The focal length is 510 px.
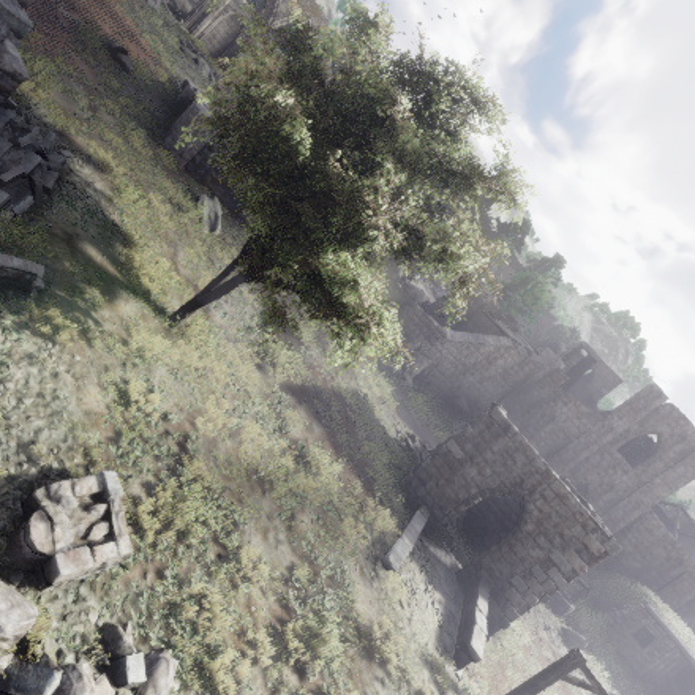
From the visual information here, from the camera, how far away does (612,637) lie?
29459 millimetres

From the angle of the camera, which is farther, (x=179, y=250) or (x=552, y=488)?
(x=552, y=488)

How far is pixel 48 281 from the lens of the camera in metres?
10.5

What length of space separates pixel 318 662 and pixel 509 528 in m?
16.3

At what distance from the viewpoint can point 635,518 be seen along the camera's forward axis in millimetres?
36914

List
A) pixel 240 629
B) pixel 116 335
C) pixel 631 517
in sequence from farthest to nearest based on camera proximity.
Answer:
1. pixel 631 517
2. pixel 116 335
3. pixel 240 629

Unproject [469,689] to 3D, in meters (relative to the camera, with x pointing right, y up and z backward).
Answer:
(3.36, -9.51, -15.48)

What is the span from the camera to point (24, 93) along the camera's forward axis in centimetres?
1420

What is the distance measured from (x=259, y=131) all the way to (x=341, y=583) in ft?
35.5

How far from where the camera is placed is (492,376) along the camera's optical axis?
1477 inches

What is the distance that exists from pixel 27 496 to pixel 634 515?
38.8 meters

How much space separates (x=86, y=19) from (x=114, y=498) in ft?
75.4

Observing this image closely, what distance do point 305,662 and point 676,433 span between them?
3448cm

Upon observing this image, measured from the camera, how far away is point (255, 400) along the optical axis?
15.3 metres

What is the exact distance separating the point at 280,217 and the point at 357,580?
30.7 feet

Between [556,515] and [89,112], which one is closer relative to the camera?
[89,112]

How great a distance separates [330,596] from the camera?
12.4 m

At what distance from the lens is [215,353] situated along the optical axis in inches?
592

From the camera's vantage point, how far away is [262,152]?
1169 centimetres

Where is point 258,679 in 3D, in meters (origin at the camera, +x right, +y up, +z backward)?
(-1.66, -5.95, -9.68)

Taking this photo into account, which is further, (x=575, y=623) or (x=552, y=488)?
(x=575, y=623)

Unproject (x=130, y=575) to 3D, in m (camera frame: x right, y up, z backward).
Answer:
(-3.60, -3.71, -8.51)

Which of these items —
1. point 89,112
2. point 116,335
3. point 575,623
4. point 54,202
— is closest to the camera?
point 116,335
